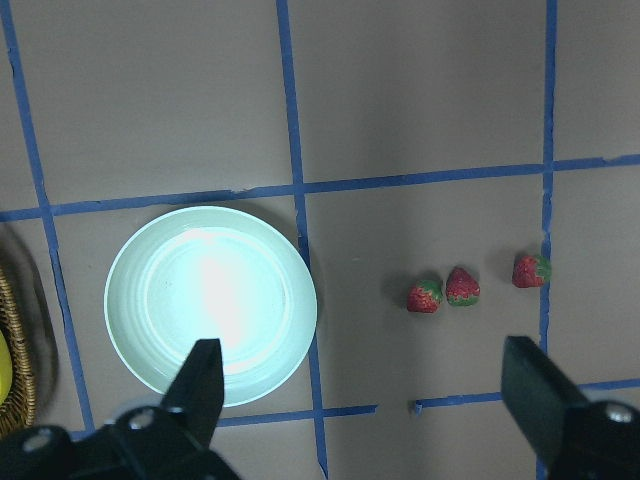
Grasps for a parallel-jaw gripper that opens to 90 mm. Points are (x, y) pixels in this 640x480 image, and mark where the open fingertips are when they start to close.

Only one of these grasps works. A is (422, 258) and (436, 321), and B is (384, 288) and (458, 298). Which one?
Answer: A

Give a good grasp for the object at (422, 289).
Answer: [[401, 322], [443, 266]]

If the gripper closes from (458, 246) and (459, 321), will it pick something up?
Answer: Yes

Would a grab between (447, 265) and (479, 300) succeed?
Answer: Yes

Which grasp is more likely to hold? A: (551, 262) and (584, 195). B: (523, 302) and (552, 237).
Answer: B

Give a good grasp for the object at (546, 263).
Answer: [[515, 298], [536, 239]]

